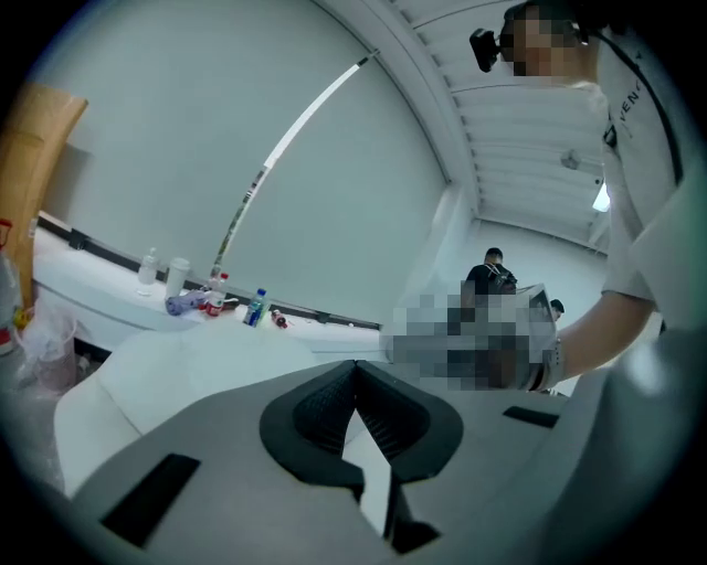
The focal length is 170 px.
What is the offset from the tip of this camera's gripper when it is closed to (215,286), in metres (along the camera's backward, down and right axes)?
(-0.506, -0.026, -0.608)

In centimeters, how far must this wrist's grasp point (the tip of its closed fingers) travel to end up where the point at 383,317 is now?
189.5

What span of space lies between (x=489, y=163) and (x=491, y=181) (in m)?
0.354

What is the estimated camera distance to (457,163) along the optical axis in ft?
5.518

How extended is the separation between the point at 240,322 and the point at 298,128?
3.446 ft

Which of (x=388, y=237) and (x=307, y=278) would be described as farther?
(x=388, y=237)

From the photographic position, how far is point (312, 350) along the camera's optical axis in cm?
93.2

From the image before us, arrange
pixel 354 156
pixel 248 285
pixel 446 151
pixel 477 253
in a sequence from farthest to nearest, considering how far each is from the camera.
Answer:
pixel 477 253, pixel 446 151, pixel 354 156, pixel 248 285

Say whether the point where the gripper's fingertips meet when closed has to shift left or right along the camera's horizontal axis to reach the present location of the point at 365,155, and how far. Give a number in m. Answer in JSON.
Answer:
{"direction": "right", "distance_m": 0.087}

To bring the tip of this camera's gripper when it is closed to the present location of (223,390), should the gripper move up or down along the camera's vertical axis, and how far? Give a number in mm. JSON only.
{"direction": "down", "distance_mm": 273}

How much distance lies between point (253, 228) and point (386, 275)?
1.268 meters

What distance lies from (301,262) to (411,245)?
4.318ft

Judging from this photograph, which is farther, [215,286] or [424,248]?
[424,248]

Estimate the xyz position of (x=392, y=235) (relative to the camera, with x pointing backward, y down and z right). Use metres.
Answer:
(-1.554, -0.431, 0.389)

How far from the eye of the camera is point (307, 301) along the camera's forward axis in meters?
1.169

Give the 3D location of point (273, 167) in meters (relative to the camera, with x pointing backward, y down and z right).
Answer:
(-0.746, -0.608, -0.422)

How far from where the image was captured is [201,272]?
0.683 m

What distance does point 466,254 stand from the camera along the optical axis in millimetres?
2592

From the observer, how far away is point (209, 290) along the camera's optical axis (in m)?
0.774

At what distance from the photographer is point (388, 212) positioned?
142.0 cm

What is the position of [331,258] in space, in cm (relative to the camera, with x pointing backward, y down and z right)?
(-119.3, -15.5, -14.7)

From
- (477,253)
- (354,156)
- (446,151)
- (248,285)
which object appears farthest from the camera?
(477,253)

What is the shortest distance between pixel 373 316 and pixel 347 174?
1372 mm

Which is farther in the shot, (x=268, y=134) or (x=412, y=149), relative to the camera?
(x=412, y=149)

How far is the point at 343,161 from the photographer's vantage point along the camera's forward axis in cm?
98.6

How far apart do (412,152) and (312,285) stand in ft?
5.248

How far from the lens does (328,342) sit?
113.1 cm
